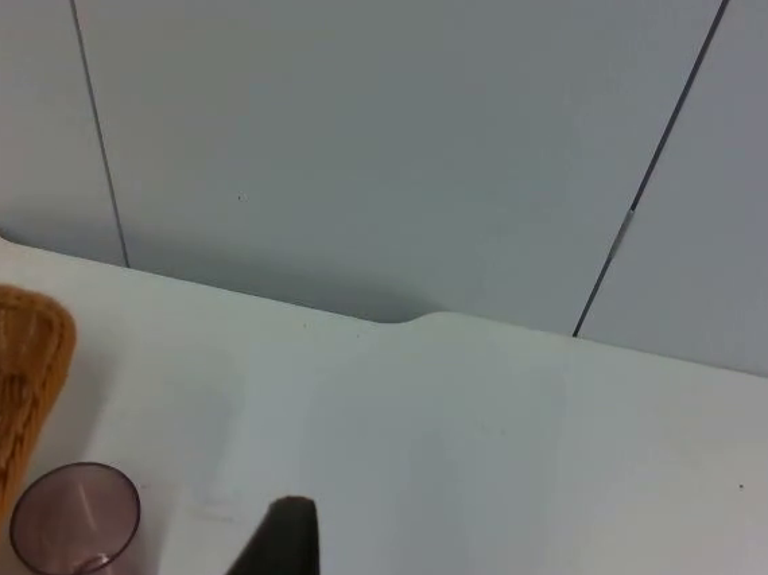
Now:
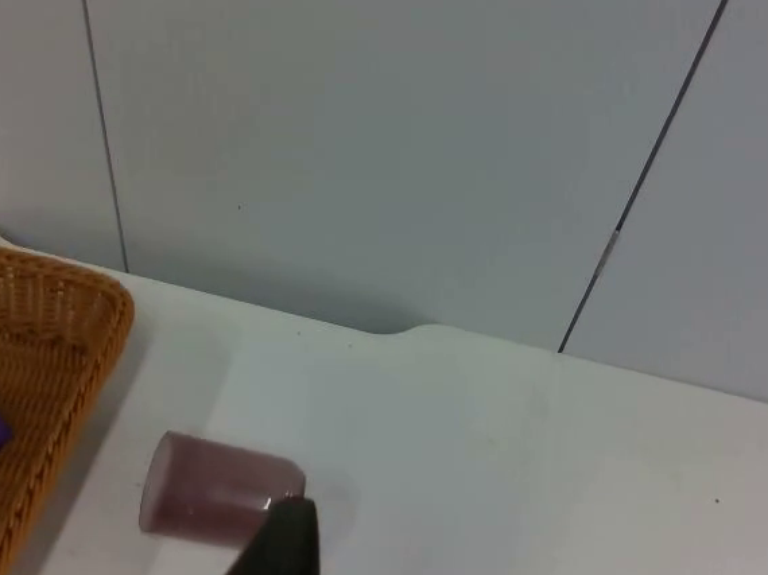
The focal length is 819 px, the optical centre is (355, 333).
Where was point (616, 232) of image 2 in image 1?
[631, 212]
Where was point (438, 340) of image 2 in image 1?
[448, 327]
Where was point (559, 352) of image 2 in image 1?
[574, 335]
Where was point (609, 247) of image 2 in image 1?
[623, 227]
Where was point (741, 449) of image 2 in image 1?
[764, 431]
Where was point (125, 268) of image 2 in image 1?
[125, 261]
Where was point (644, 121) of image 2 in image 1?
[658, 95]
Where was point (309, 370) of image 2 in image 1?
[316, 363]
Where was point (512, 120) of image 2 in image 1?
[519, 98]
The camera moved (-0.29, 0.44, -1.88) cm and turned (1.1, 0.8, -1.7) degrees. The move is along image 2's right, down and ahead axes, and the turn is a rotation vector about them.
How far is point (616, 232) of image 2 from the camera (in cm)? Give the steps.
In image 1: (631, 212)
Lens distortion: small
With the camera's turn undone = (631, 212) rotated by (-1.1, -0.8, 1.7) degrees = (621, 237)
Parallax in x = 621 - 616 = 5 px, too small to triangulate
Estimated depth: about 60.3 cm
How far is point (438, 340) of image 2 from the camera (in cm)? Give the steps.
In image 1: (448, 327)
Lens distortion: small
With the camera's turn undone = (448, 327) rotated by (-1.1, -0.8, 1.7) degrees = (436, 345)
Parallax in y = 345 - 340 = 5 px, too small to triangulate
Estimated depth: about 72.1 cm
